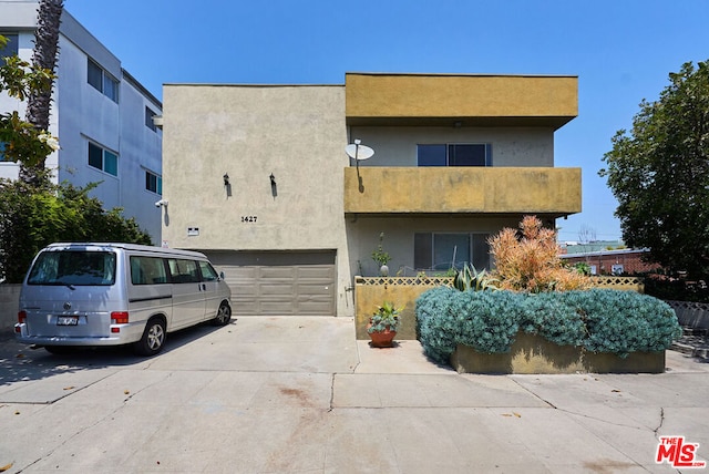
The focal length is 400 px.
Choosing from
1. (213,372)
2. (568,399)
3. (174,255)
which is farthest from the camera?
(174,255)

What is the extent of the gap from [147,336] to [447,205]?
763 cm

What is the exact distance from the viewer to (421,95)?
36.9ft

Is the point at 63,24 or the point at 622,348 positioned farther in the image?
the point at 63,24

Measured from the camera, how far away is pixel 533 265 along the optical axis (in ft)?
24.6

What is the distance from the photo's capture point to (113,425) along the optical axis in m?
4.30

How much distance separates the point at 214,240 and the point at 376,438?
9.40 m

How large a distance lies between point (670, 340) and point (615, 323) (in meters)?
1.00

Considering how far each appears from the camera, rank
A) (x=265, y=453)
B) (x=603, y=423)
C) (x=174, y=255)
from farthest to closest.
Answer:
(x=174, y=255) > (x=603, y=423) > (x=265, y=453)

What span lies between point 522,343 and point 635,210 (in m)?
7.31

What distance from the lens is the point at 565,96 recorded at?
1113cm

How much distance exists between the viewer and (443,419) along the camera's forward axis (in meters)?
4.59

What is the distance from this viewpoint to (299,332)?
9.70m

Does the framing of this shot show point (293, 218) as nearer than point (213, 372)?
No

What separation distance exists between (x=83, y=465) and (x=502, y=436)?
3969 mm

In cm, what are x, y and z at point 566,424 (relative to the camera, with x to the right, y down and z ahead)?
(237, 210, 446)

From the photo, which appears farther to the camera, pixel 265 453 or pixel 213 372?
pixel 213 372

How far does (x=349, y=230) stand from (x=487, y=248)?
13.7 feet

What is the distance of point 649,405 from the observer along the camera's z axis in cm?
510

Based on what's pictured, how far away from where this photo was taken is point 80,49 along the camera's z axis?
15.9 m

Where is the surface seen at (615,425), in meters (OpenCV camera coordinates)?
(2.91, 2.11, 4.46)

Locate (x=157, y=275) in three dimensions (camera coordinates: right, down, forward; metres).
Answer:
(-3.77, 0.73, 7.67)

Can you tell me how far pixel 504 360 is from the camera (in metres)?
6.50
